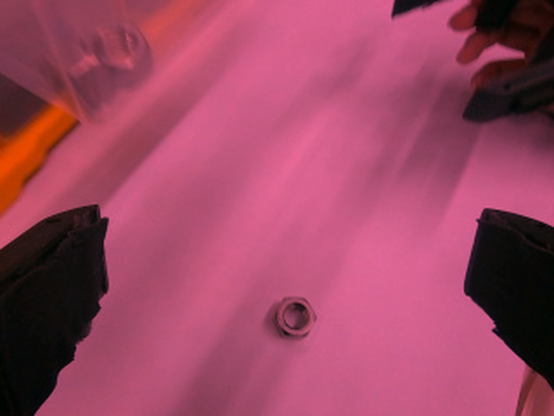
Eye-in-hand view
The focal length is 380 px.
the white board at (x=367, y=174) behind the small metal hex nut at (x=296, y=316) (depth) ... 0.054m
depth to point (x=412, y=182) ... 0.273m
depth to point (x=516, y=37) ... 0.263m
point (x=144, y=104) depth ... 0.272m
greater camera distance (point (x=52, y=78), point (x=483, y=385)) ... Point (x=483, y=385)
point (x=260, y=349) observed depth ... 0.210m
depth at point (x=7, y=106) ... 0.204m
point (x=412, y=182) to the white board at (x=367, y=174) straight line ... 0.032m
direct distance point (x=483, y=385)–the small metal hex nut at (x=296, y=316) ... 0.112m
